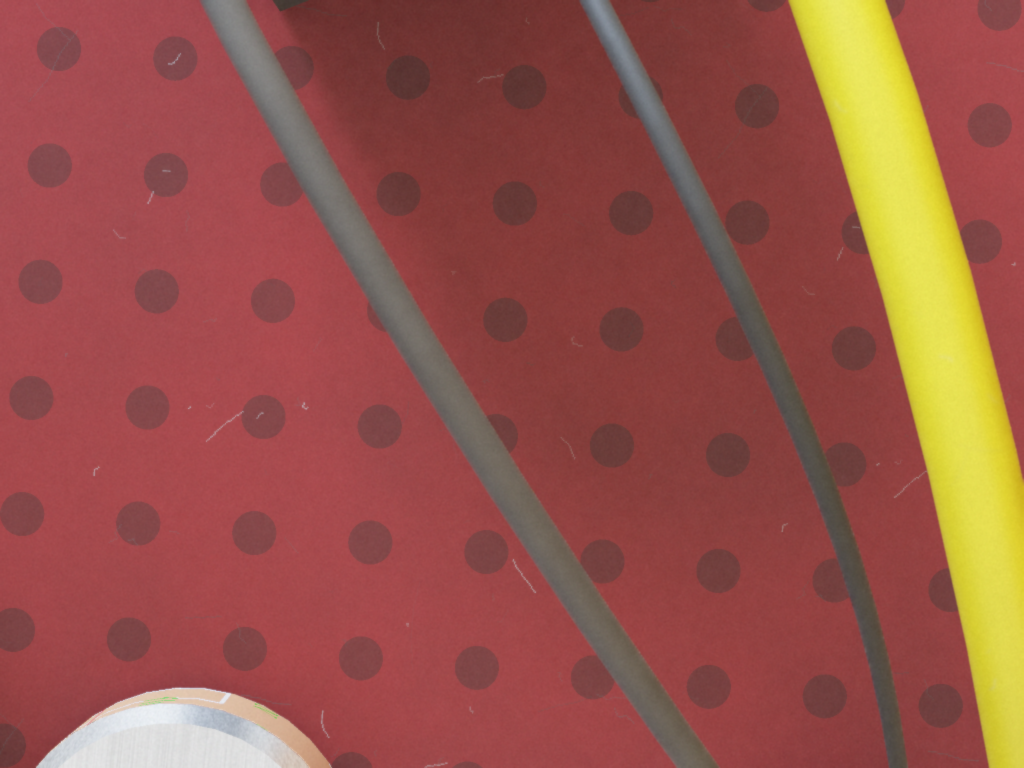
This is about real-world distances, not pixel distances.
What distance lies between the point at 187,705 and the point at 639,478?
125 mm

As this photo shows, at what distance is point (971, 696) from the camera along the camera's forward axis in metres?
0.600

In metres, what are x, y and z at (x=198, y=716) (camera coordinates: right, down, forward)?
(-0.074, 0.079, 0.567)

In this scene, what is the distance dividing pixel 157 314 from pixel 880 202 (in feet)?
1.017

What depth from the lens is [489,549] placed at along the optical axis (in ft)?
1.968

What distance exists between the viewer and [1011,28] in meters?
0.598

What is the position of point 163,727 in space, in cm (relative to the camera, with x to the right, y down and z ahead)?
(-8.2, 8.1, 56.5)

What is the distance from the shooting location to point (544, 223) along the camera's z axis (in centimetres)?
59.9

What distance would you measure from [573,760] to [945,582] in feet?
0.340

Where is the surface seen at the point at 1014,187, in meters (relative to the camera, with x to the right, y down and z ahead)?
(0.126, -0.049, 0.598)

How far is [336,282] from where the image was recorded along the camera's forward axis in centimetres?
59.9

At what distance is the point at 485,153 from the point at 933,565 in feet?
0.501

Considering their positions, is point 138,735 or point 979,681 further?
point 138,735

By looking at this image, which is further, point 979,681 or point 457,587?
point 457,587

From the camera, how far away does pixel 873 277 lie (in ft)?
1.964

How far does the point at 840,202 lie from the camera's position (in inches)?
23.56

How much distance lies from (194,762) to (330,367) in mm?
104

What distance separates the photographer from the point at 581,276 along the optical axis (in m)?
0.599

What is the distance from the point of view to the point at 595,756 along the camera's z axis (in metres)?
0.600

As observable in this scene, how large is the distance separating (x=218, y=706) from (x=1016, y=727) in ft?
0.918
